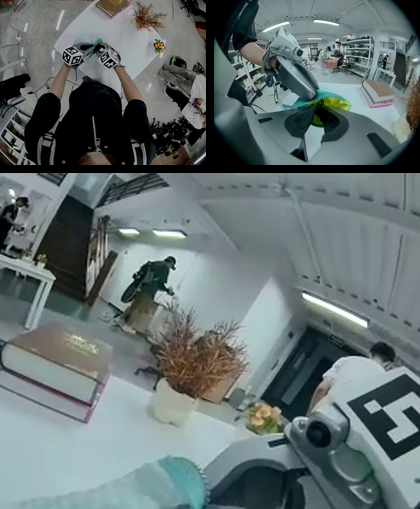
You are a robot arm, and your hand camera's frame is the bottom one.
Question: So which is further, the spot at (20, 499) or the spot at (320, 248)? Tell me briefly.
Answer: The spot at (320, 248), it's more distant.

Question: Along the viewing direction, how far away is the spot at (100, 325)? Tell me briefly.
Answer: Close to 3.61 m.

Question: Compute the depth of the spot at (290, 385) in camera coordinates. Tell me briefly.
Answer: Looks like 5.07 m.

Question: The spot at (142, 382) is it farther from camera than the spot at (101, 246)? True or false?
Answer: False

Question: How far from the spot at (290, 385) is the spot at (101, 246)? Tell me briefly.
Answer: Somewhere around 5.54 m.

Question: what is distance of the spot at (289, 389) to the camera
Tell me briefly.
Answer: It's 5.05 m away.

